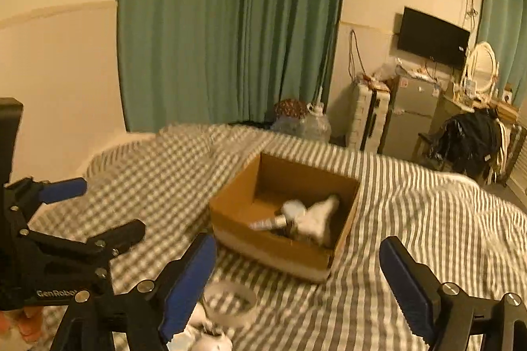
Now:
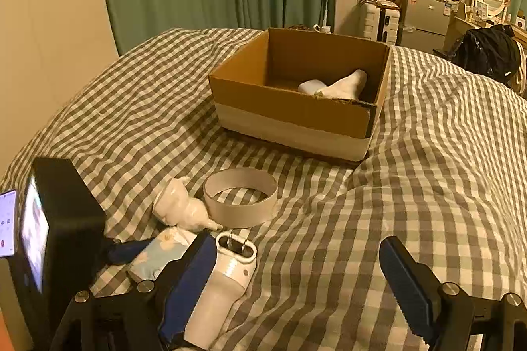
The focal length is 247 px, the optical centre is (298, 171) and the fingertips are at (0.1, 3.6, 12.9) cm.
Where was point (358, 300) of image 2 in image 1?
out of view
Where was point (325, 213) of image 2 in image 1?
[288, 329]
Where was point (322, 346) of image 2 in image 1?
out of view
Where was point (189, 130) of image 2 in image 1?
[190, 240]
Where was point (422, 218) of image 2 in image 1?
[349, 344]
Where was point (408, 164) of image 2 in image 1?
[355, 293]
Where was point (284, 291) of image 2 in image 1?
out of view
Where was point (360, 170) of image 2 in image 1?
[321, 290]
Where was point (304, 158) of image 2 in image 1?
[279, 275]
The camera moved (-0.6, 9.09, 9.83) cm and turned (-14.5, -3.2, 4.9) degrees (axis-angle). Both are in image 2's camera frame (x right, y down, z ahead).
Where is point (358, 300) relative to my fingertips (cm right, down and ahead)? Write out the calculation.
Match in image 1: out of view, so can't triangulate
Depth by eye ≈ 12.5 cm
Right of the camera ≈ 3.5 cm
Down from the camera ≈ 7.5 cm
From the fingertips = (right, down, depth) - fingertips = (3.5, 7.5, 12.5) - (0.1, 3.6, 12.9) = (3.4, 3.9, -0.4) cm
Between the fingers? no
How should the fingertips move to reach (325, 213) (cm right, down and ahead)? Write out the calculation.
Match in image 1: (288, 329)
Lens distortion: too large to triangulate
Depth by eye ≈ 21.2 cm
Right of the camera = (x - centre x) × depth / focal length = (325 - 298) × 21.2 / 247 = 2.3 cm
Down from the camera = (y - centre y) × depth / focal length = (213 - 171) × 21.2 / 247 = 3.6 cm
From the fingertips = (right, down, depth) - fingertips = (2.3, 3.6, 21.2) - (0.1, 3.6, 12.9) = (2.2, 0.0, 8.3) cm
Between the fingers? no
